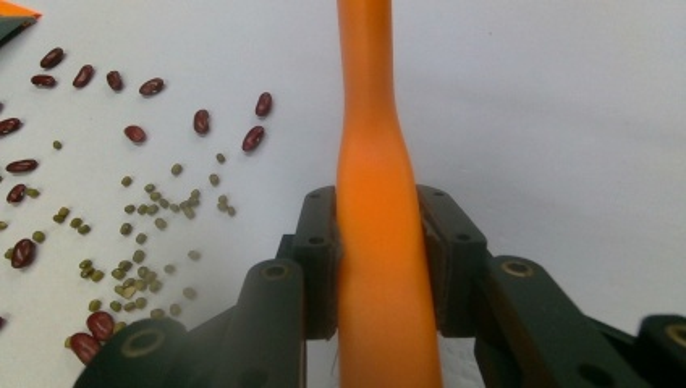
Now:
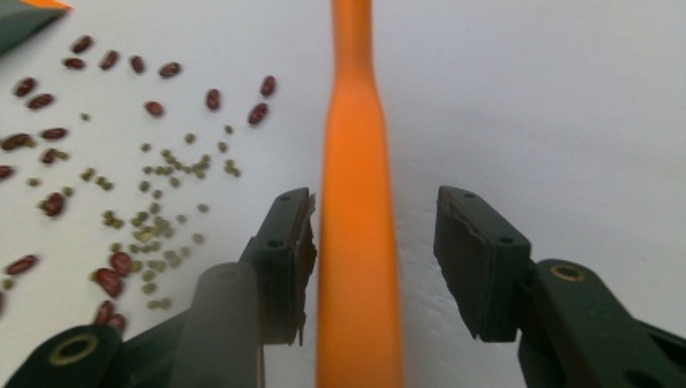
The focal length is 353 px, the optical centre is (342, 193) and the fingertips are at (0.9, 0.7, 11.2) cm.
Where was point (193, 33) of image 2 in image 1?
[177, 42]
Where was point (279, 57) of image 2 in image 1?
[276, 68]
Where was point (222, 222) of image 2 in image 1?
[217, 271]
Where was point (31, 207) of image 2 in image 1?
[0, 257]
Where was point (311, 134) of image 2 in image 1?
[316, 162]
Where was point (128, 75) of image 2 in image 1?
[106, 94]
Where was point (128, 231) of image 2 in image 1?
[109, 285]
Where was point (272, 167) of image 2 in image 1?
[272, 203]
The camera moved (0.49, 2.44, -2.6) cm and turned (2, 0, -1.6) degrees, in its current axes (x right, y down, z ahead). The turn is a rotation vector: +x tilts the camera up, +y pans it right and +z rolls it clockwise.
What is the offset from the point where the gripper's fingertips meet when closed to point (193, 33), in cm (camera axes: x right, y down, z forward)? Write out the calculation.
Match in image 1: (177, 42)
Lens distortion: small
Corrected for the turn = (177, 42) rotated by (-2, 0, 1.6) degrees = (183, 52)
Shift in y = 52 − 33 = 19 px
Pixels from centre = 52 − 193 = -141 px
Depth = (focal length × move down − pixels from centre × move ahead) / shift = (353 × 2.44 − (-141) × (-2.6)) / 19 = (861.32 − 366.6) / 19 = 494.72 / 19 = 26.0 cm
Right of the camera ≈ -11.1 cm
Down from the camera ≈ -11.9 cm
From the fingertips = (right, down, depth) − fingertips = (-11.1, -11.9, 26.0) − (0.9, 0.7, 11.2) = (-12.0, -12.6, 14.8) cm
Would the fingertips close on that exact spot? no
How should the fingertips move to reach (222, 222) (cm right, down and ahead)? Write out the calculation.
Match in image 1: (217, 271)
Lens distortion: small
Corrected for the turn = (217, 271) rotated by (-2, 0, 1.6) degrees = (214, 280)
Shift in y = 280 − 222 = 58 px
Pixels from centre = 280 − 193 = 87 px
Depth = (focal length × move down − pixels from centre × move ahead) / shift = (353 × 2.44 − 87 × (-2.6)) / 58 = (861.32 − (-226.2)) / 58 = 1087.52 / 58 = 18.8 cm
Right of the camera = (x − centre x) × depth / focal length = (222 − 342) × 18.8 / 353 = -6.4 cm
Down from the camera = (y − centre y) × depth / focal length = (222 − 193) × 18.8 / 353 = 1.5 cm
From the fingertips = (right, down, depth) − fingertips = (-6.4, 1.5, 18.8) − (0.9, 0.7, 11.2) = (-7.3, 0.8, 7.6) cm
Would the fingertips close on that exact spot? no
